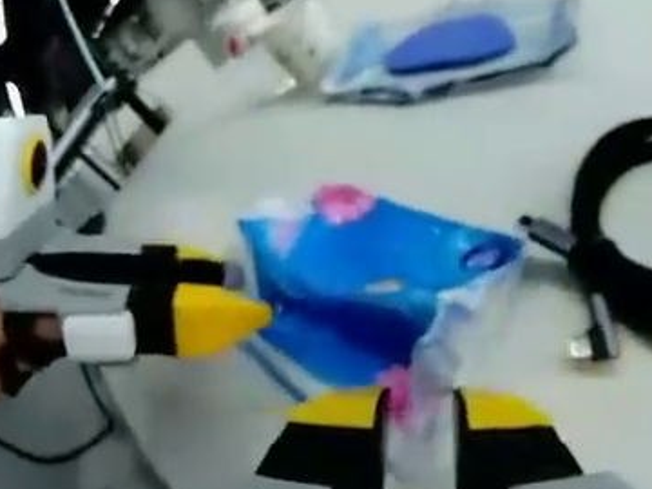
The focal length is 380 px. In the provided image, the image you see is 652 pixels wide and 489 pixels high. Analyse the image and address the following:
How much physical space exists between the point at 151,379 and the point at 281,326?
14.5 cm

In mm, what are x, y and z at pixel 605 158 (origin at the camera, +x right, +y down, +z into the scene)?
(117, -36, 128)

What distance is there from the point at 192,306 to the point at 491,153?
0.162 metres

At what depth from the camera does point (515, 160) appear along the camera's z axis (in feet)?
0.561

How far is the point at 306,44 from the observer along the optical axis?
1.051ft

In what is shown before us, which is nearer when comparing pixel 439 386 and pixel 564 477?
pixel 564 477

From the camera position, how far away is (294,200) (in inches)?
10.28

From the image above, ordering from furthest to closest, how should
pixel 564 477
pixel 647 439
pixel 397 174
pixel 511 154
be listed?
pixel 397 174 → pixel 511 154 → pixel 647 439 → pixel 564 477

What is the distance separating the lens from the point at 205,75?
193.9 cm

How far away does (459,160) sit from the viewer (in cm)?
19.3

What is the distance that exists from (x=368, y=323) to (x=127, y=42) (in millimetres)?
5856

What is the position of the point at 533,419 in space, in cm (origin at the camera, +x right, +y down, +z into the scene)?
(4.6, 4.2, 7.3)

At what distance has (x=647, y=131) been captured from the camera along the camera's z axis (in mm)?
120

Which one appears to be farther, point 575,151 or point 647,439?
point 575,151

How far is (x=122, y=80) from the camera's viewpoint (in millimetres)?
701

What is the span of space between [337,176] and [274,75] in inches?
11.33

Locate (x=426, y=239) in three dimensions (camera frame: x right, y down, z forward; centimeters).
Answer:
(4.5, -0.2, 16.8)

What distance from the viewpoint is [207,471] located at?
178 mm

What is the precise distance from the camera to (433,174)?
0.198 metres

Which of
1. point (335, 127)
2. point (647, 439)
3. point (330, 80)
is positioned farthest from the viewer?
point (330, 80)

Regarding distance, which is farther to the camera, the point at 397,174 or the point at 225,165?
the point at 225,165

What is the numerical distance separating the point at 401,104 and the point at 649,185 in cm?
17.9

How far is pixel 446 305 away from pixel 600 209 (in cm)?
7.7
